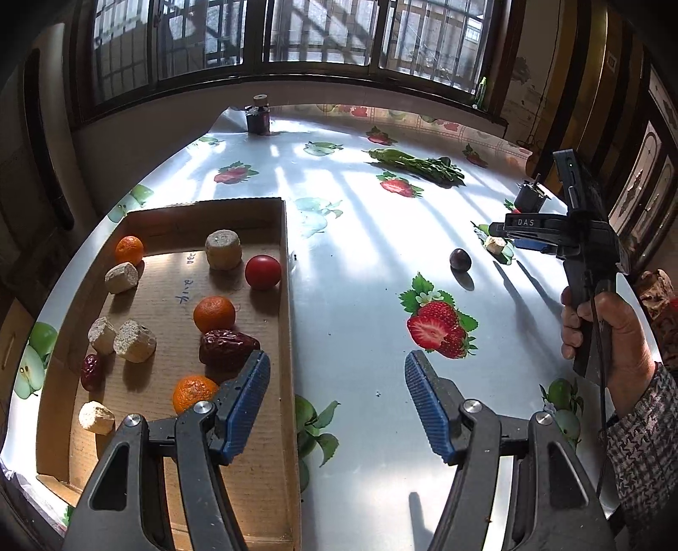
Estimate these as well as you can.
dist point (x=259, y=102) to point (x=275, y=119) in centimetres? 9.6 cm
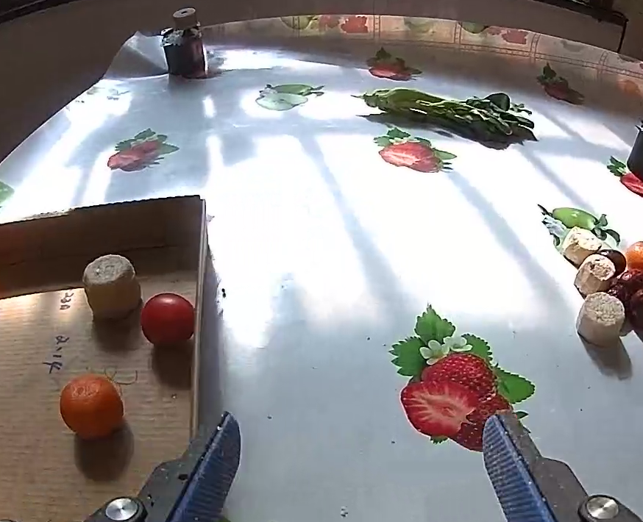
dist point (x=423, y=244) to point (x=45, y=320) in centimetres? 25.6 cm
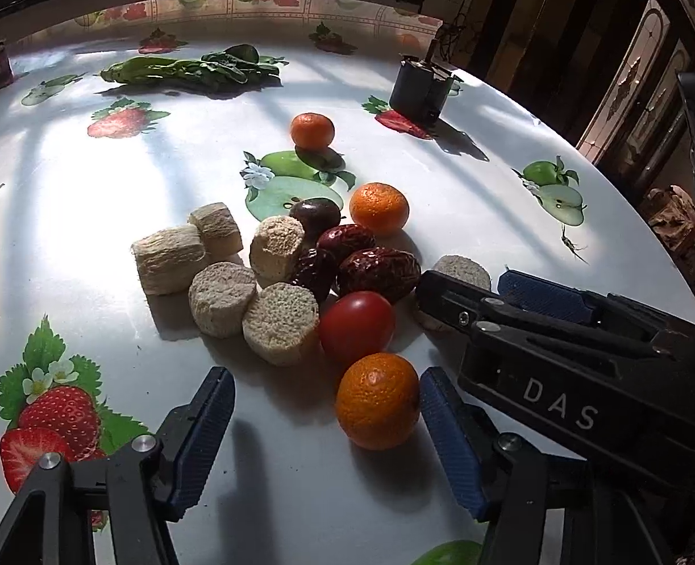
dist point (x=37, y=339) to point (x=304, y=333) in centimetres? 12.3 cm
